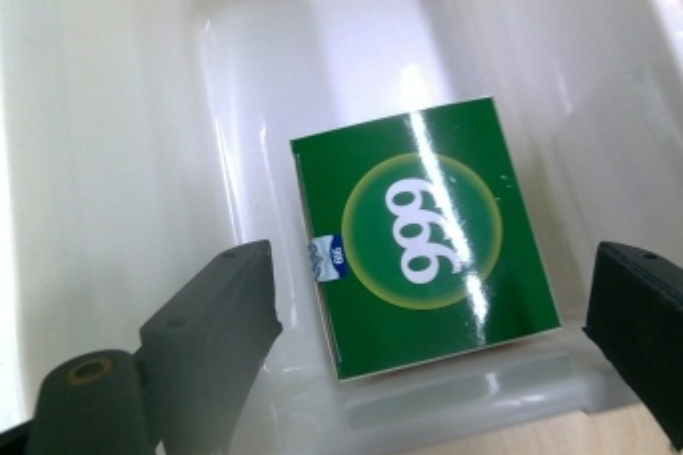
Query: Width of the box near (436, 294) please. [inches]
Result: Approximately 3in.
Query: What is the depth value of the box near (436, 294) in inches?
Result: It's about 6in away.
